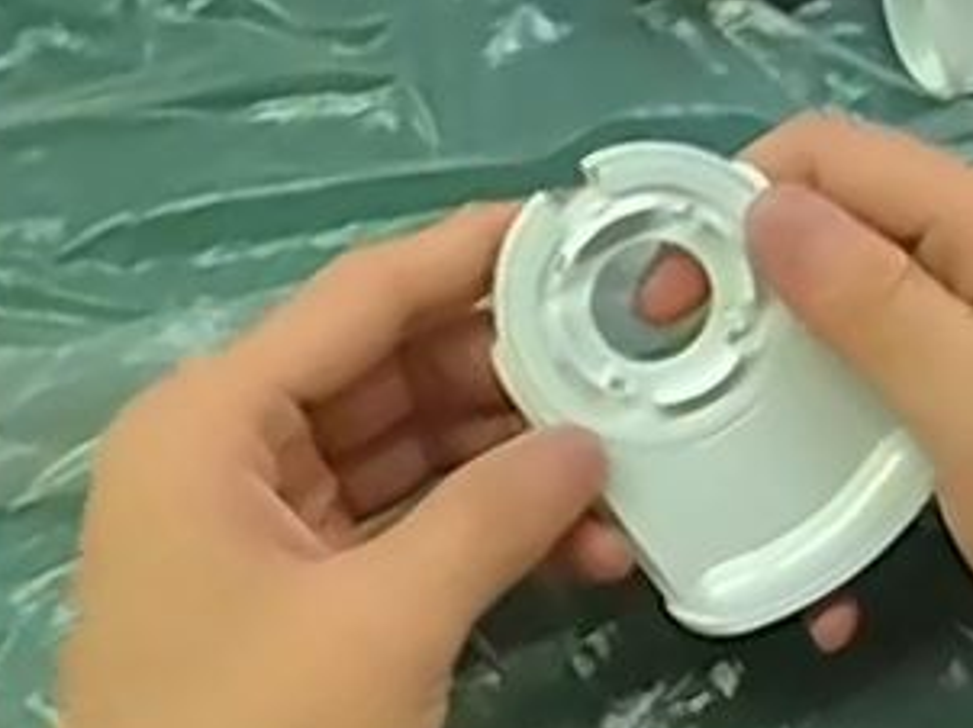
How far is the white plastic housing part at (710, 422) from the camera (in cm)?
32.9
